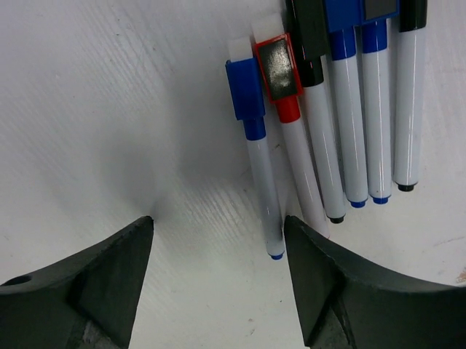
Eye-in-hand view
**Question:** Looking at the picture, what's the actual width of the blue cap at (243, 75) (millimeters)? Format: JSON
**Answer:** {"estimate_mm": 12}

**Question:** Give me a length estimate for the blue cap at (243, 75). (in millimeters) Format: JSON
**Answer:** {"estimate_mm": 33}

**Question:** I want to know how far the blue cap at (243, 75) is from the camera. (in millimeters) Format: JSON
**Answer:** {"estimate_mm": 108}

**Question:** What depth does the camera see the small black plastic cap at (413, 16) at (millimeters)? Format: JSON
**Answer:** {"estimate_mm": 101}

